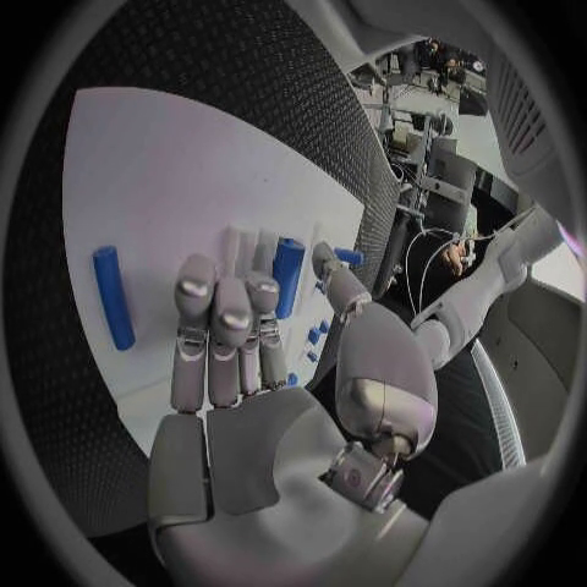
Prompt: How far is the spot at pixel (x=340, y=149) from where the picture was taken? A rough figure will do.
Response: 185 mm

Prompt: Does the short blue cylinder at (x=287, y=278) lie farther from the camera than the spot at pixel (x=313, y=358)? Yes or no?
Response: no

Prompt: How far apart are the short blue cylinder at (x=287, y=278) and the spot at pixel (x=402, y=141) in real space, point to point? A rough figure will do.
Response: 1563 mm

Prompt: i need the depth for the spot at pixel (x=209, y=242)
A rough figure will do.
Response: 111 mm

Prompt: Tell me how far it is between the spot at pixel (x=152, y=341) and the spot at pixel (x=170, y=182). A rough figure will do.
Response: 92 mm

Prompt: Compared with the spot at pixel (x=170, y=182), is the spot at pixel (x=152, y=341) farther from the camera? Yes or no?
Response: yes

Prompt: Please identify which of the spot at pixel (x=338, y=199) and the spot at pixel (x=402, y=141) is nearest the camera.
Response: the spot at pixel (x=338, y=199)

